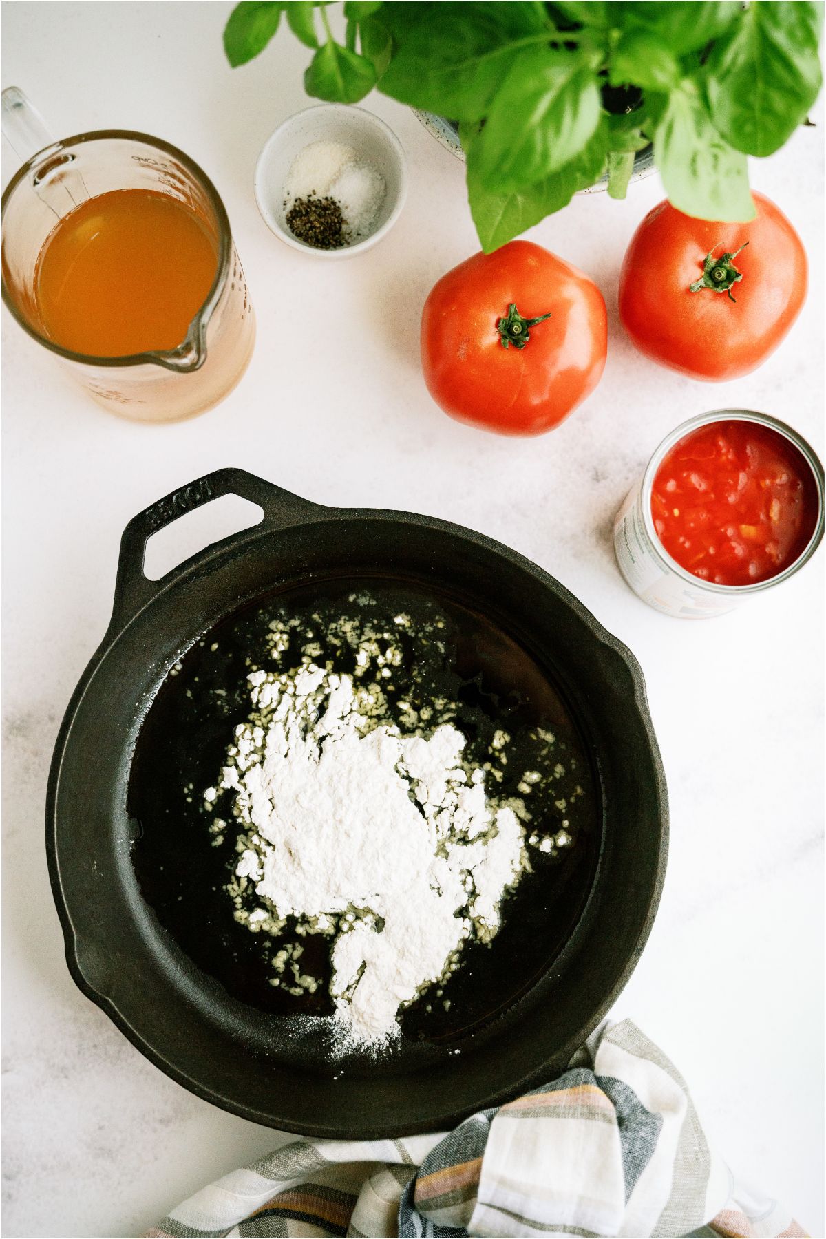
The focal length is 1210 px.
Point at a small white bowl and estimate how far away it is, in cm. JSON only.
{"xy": [330, 131], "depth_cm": 59.6}
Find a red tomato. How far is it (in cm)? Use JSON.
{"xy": [530, 347], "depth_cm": 54.7}
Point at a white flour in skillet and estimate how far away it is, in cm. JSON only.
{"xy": [364, 835], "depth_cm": 57.3}
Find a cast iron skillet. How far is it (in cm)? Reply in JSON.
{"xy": [160, 964], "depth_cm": 59.4}
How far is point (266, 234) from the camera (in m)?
0.612
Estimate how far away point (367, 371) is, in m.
0.613
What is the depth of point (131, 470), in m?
0.608
